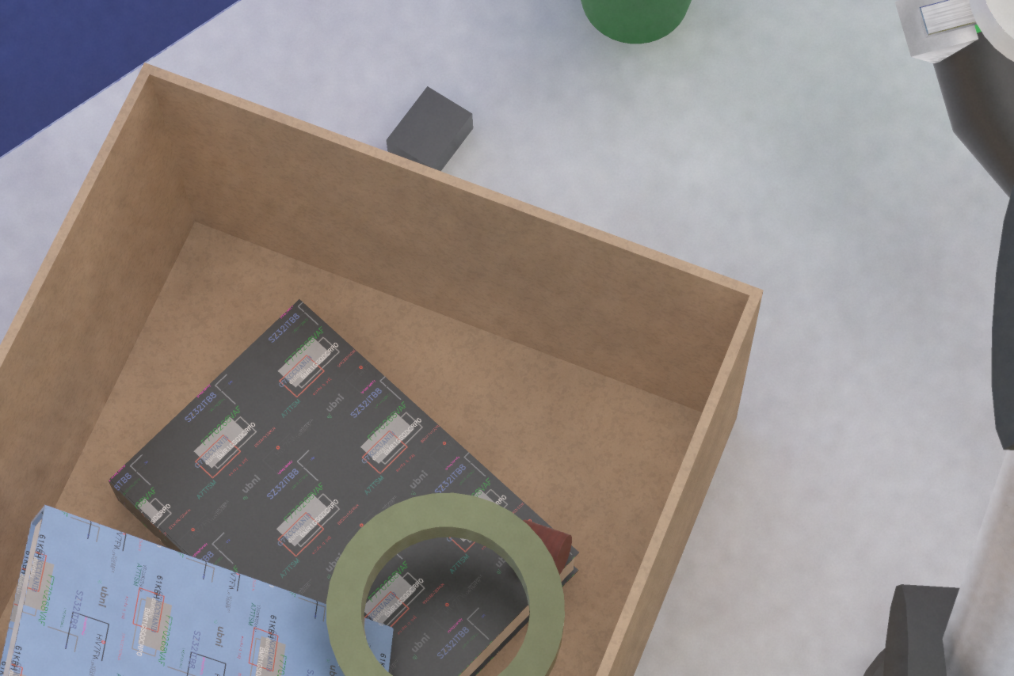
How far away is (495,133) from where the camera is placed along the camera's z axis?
1362mm

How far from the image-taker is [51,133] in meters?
1.37

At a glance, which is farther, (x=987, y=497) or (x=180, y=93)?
(x=987, y=497)

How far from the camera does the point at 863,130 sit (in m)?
1.36

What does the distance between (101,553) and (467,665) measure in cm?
18.5

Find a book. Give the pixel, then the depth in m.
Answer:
(316, 480), 1.259 m

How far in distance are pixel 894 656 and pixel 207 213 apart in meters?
0.42

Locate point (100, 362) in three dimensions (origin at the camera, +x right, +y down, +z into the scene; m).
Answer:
(-0.199, 0.012, 1.274)

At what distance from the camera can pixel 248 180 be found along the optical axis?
1.26 meters

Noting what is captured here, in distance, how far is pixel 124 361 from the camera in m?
1.31

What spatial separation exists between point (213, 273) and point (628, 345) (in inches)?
8.83

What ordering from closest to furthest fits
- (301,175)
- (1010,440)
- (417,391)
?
(1010,440) → (301,175) → (417,391)

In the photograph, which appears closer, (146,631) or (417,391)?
(146,631)

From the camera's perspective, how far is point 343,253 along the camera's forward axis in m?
1.30

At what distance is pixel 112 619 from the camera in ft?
3.75

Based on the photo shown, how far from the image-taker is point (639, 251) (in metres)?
1.15

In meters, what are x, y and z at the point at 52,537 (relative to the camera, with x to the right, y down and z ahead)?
(-0.200, 0.088, 1.148)

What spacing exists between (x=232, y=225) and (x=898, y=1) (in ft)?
1.22
